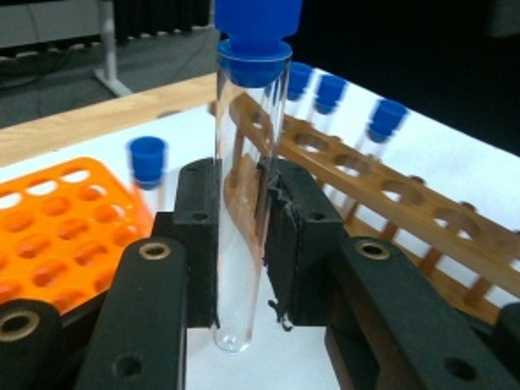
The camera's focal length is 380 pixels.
Q1. Can you tell me if the blue cap at [145, 147] is right or left of the blue-capped test tube at [332, 85] in this shot?
A1. Left.

Q2. Which direction in the image, down or up, should the blue-capped test tube at [332, 85] be moved toward the blue cap at [145, 147]?
A2. Down.

Q3. Is the blue cap at [145, 147] too wide to fit in the gripper, which opens to 3 centimetres? Return a boolean.
A3. False

